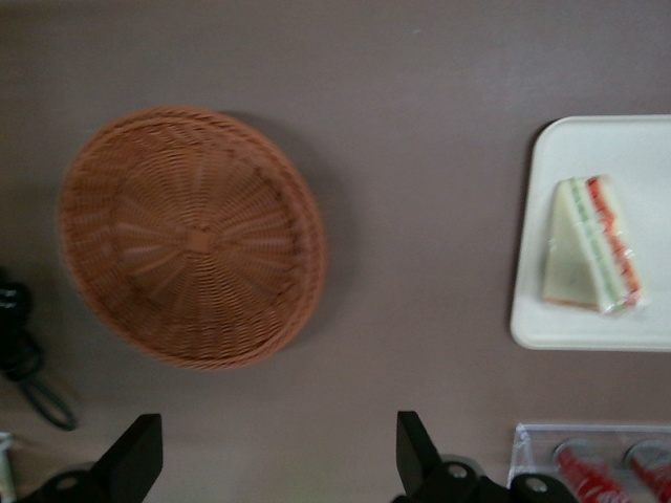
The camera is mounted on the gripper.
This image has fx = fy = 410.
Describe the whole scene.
The camera looks down on a plain greyish-brown surface with an empty round wicker basket on the left and a white tray holding a wrapped triangular sandwich on the right. A clear container with red cans is partly visible at the lower right, and a black object with a looped cord or strap is at the left edge. Two black gripper fingers reach in from the bottom.
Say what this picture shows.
A round wicker basket and a wrapped sandwich on a white tray sit on a greyish-brown surface, with black gripper fingers at the bottom edge and red cans in a clear container at the lower right.
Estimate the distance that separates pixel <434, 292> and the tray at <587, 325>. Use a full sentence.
The vector from pixel <434, 292> to the tray at <587, 325> has a length of 18.8 cm.
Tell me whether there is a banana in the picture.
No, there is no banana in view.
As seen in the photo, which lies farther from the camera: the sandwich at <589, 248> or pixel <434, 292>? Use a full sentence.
As for the sandwich at <589, 248> and pixel <434, 292>, the farther away is pixel <434, 292>.
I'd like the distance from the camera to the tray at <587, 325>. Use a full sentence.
The range from the camera to the tray at <587, 325> is 48.5 cm.
